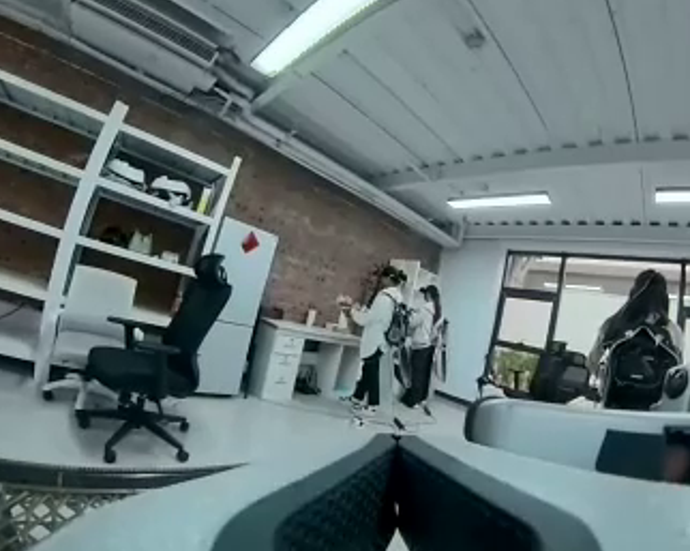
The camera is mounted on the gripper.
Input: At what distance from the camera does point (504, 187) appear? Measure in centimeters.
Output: approximately 357.0 centimeters
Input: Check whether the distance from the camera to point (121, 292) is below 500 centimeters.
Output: yes
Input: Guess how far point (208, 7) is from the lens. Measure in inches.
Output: approximately 77.3 inches
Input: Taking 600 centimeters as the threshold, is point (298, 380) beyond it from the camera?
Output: no
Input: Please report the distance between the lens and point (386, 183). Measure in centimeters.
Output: approximately 409.9 centimeters
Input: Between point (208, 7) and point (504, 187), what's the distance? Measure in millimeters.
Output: approximately 3514 millimeters
